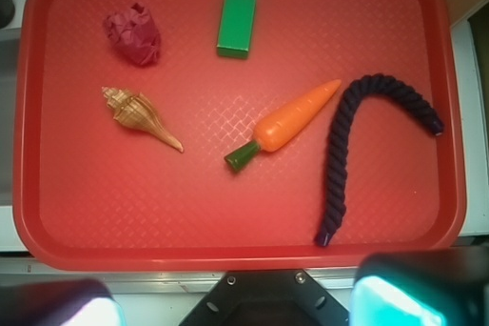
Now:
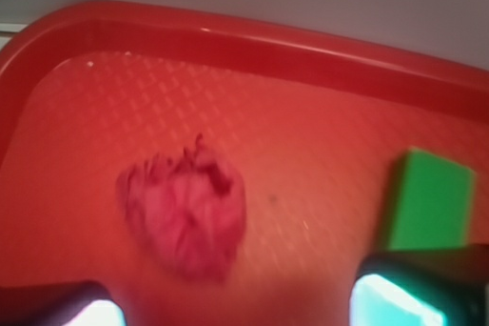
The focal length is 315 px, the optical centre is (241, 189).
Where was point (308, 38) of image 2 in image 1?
out of view
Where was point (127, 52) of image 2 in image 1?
out of view
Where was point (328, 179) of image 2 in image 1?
[196, 15]
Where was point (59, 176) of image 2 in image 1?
[74, 42]
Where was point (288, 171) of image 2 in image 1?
[177, 16]
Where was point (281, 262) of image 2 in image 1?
[180, 54]
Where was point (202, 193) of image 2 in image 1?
[133, 15]
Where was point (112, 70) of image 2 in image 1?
out of view
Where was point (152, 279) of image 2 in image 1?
[127, 73]
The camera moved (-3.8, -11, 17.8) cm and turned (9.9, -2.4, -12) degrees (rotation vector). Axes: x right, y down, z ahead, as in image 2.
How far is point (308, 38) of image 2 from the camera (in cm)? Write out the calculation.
Match in image 1: out of view, so can't triangulate
Depth ~ 13.8 cm
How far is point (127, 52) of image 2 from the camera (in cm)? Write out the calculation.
Match in image 1: out of view, so can't triangulate
Depth ~ 15.0 cm
